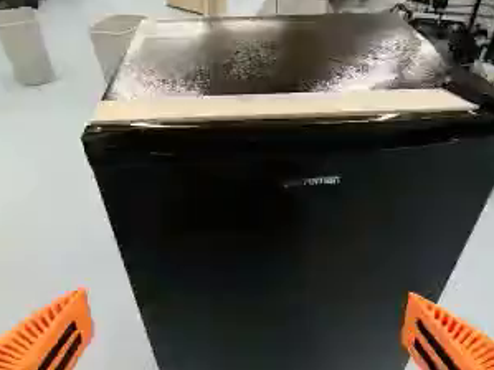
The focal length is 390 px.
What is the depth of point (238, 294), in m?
0.580
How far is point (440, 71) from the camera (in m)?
0.526
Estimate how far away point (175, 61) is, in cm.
55.9
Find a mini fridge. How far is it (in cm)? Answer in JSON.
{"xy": [296, 169], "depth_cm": 43.9}
